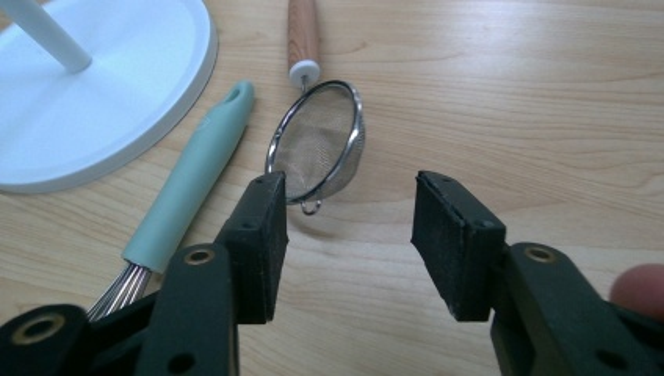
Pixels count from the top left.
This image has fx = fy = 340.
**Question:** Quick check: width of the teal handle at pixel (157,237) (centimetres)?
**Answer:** 2.3

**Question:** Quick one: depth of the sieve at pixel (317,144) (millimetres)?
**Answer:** 204

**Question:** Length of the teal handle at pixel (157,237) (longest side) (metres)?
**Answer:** 0.123

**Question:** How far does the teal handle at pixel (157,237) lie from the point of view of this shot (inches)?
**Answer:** 6.7

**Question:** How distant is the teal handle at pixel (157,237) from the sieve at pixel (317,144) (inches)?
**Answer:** 3.9

